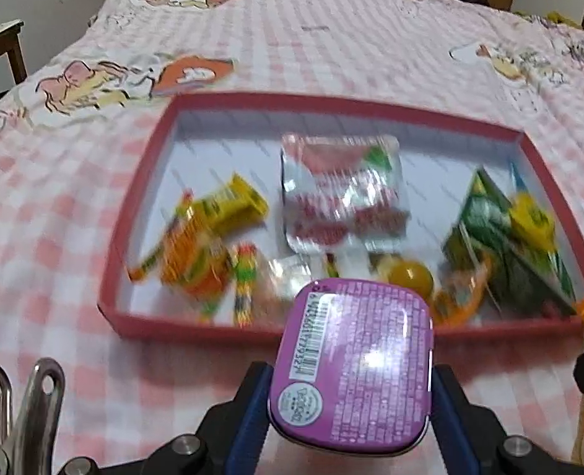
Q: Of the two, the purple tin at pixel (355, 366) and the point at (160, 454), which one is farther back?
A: Probably the purple tin at pixel (355, 366).
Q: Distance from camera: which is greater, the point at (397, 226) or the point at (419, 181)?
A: The point at (419, 181) is the more distant one.
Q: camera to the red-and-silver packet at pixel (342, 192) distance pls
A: The red-and-silver packet at pixel (342, 192) sits about 0.203 metres away.
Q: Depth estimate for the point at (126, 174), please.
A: About 0.247 metres.
